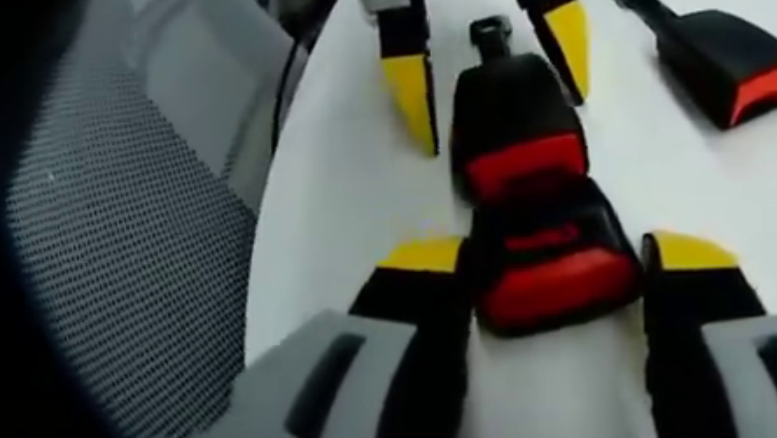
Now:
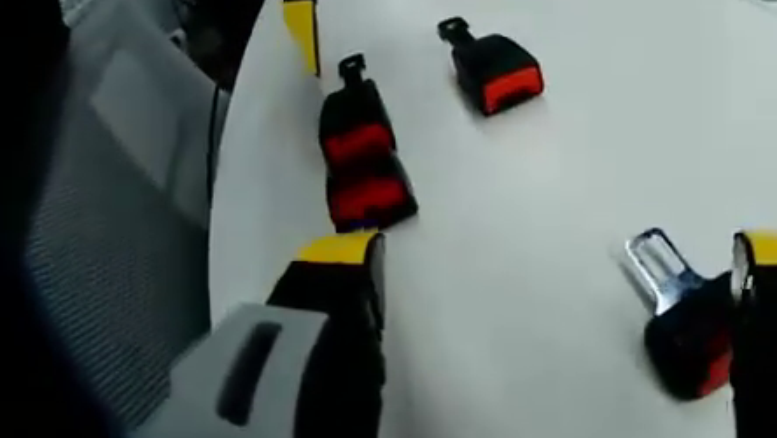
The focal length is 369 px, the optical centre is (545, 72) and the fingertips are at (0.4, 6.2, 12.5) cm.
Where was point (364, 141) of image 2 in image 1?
[540, 158]
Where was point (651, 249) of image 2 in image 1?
out of view
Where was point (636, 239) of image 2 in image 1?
out of view
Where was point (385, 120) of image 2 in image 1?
[574, 126]
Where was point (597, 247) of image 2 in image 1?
out of view
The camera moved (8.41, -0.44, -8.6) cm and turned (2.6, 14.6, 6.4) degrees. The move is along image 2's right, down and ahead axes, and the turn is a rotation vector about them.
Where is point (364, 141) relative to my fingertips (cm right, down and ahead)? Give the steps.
Match in image 1: (540, 158)
Lens distortion: too large to triangulate
Depth by eye: about 21.3 cm
Right of the camera: about -11.6 cm
Down from the camera: about 4.4 cm
Offset = (right, down, depth) - fingertips = (-11.6, 4.4, 21.3) - (0.4, 6.2, 12.5) = (-12.0, -1.8, 8.8) cm
Between the fingers? no
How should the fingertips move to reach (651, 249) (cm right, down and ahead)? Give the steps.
Match in image 1: out of view, so can't triangulate
Depth by eye: about 16.2 cm
Right of the camera: about 5.2 cm
Down from the camera: about 8.7 cm
Offset = (right, down, depth) - fingertips = (5.2, 8.7, 16.2) - (0.4, 6.2, 12.5) = (4.8, 2.5, 3.7) cm
Between the fingers? no
